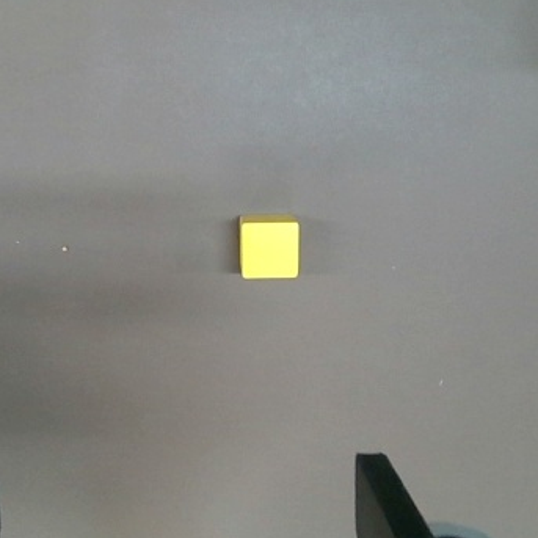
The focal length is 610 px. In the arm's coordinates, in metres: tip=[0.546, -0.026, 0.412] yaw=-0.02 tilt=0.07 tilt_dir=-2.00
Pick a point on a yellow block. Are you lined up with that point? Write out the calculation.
Yellow block: pixel (270, 236)
Spot straight below the gripper: (214, 227)
Error right in the image ~ 0.049 m
Error up in the image ~ 0.000 m
Image right, in the arm's axes = (cos(yaw), sin(yaw)) = (cos(-0.02), sin(-0.02)) = (1.000, -0.020)
Image up, in the arm's axes = (-sin(yaw), cos(yaw)) = (0.020, 1.000)
Move = error right * image right + error up * image up = 0.049 * (1.000, -0.020) + 0.000 * (0.020, 1.000) = (0.049, -0.001) m
Target = tip + move = (0.546, -0.026) + (0.049, -0.001) = (0.595, -0.027) m
Length of the move = sqrt(0.049**2 + (-0.001)**2) = 0.049 m
Lined up (within 0.02 m)? 0.049 >= 0.02, so no
